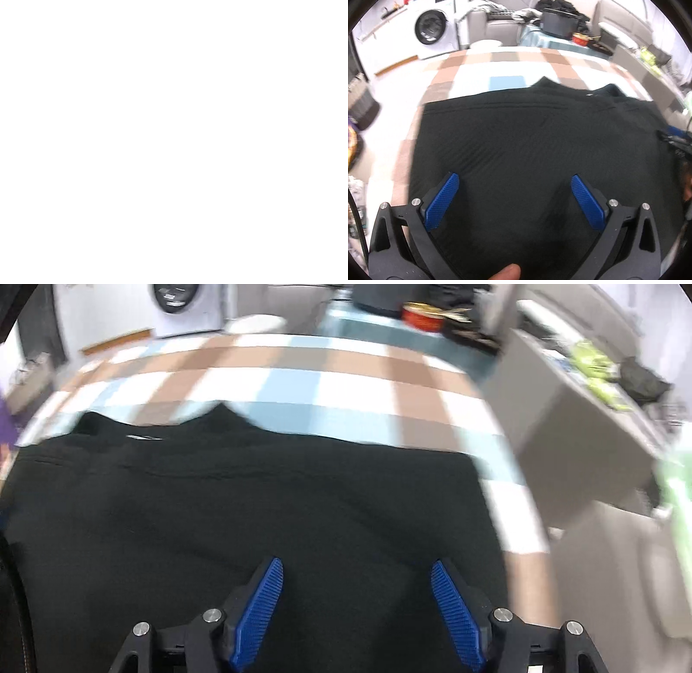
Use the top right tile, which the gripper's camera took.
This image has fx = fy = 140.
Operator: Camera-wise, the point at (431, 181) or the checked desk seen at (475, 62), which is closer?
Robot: point at (431, 181)
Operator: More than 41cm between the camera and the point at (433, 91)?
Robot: No
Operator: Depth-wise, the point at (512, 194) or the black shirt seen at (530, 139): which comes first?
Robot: point at (512, 194)
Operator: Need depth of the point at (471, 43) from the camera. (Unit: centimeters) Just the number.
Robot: 104.7
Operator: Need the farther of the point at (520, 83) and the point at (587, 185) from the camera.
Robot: point at (520, 83)
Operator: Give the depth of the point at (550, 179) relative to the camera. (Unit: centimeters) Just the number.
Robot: 11.1
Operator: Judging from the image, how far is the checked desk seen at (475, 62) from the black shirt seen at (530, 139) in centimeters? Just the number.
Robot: 19.5
